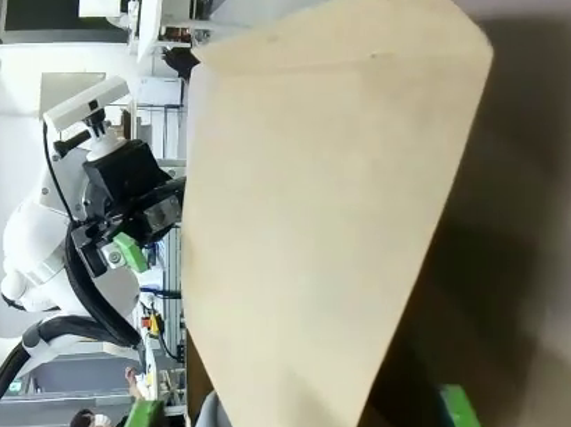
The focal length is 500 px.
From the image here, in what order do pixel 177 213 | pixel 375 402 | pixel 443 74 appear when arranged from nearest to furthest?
pixel 443 74, pixel 375 402, pixel 177 213

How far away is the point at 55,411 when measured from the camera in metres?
4.652

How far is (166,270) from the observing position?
206.0cm

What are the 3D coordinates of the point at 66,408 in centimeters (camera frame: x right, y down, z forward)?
(-234.6, 203.9, 474.4)

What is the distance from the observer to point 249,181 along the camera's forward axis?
9.38 inches

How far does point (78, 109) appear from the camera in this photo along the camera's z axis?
40.4 centimetres

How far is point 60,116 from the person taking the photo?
0.397 m

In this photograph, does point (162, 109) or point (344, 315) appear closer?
point (344, 315)

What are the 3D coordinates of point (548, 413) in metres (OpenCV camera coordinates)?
(0.098, 0.072, 0.159)

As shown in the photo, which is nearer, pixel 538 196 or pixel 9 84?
pixel 538 196

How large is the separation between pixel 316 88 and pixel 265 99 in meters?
0.049

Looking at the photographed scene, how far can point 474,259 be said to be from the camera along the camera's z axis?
0.204 meters

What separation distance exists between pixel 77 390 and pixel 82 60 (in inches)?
145.97

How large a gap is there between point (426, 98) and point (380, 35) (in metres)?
0.031

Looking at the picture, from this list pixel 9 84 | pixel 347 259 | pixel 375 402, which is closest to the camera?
pixel 347 259

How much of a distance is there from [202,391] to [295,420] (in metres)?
0.219

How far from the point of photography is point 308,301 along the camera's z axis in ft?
0.565

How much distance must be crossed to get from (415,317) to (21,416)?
5407 mm

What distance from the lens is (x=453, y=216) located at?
0.710 ft

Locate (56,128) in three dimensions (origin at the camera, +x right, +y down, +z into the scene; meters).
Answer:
(-0.195, -0.076, 0.399)

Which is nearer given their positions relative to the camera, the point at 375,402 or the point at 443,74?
the point at 443,74

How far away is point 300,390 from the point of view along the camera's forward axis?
0.168 m

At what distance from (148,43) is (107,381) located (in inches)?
189.35
